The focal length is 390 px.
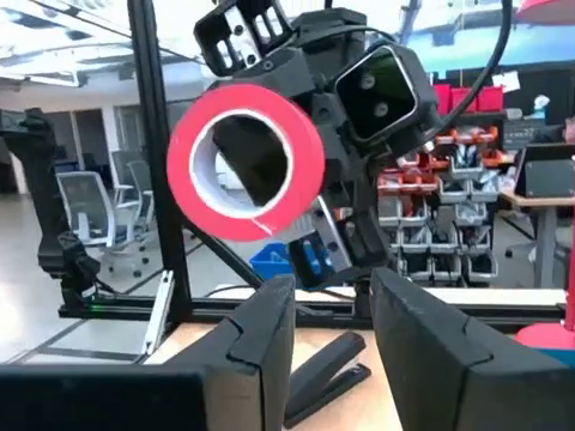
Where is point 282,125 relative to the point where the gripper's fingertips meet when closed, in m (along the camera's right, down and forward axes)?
(-0.014, -0.055, 0.044)

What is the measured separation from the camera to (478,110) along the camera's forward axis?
208.8 centimetres

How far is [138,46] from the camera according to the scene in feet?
2.112

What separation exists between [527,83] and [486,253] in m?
3.314

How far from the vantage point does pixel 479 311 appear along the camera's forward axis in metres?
0.678

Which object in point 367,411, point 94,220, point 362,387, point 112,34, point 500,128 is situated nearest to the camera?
point 367,411

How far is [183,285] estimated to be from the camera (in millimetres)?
742

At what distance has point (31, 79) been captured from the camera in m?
4.779

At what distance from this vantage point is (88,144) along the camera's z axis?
4.974 m

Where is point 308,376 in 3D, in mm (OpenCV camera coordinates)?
(27, 206, 492)

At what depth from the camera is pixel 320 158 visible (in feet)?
0.512

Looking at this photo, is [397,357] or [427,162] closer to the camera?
[397,357]

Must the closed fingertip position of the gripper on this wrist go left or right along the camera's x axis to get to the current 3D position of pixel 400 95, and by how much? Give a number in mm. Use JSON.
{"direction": "right", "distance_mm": 54}

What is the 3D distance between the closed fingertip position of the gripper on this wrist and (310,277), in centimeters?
13.2

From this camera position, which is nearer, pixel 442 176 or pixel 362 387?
pixel 362 387

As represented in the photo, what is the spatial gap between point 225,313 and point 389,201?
1.786 meters

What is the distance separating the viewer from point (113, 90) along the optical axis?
16.069ft

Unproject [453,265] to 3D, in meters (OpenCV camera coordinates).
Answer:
(1.000, 0.300, 2.309)

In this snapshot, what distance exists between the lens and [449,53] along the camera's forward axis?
15.190 ft

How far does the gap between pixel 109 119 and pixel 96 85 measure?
437 mm

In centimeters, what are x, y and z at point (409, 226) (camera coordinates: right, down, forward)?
(72.7, 6.8, 230.0)

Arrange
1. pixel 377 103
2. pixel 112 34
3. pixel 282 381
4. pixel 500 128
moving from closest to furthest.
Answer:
pixel 282 381, pixel 377 103, pixel 500 128, pixel 112 34

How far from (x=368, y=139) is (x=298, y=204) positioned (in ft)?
0.340

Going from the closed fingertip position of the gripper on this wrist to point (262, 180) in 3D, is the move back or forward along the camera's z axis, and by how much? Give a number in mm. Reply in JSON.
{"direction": "forward", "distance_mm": 90}

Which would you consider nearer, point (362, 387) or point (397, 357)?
point (397, 357)

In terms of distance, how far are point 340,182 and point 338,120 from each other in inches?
1.50

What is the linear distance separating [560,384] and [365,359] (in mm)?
605
